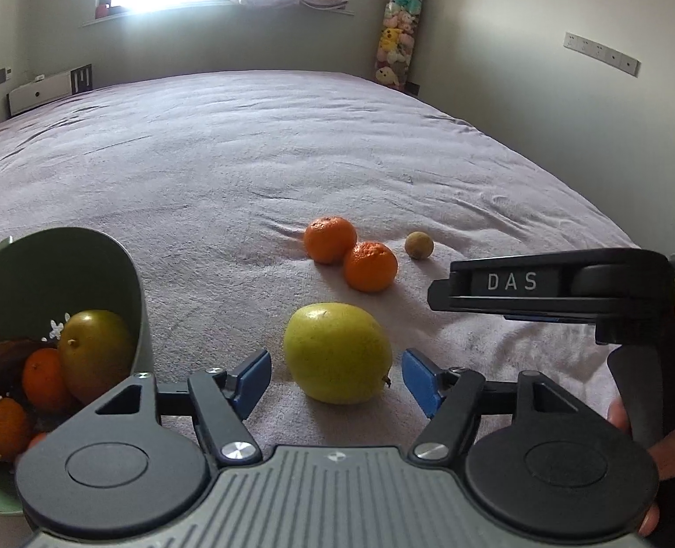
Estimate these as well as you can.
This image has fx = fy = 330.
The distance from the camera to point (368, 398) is 8 inches.
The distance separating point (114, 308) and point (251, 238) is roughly 6 inches.
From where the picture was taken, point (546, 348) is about 10 inches away.
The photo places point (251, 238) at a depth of 12 inches.
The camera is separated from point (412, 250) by 12 inches.
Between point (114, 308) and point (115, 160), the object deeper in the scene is point (115, 160).
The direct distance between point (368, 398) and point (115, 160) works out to 21 inches.
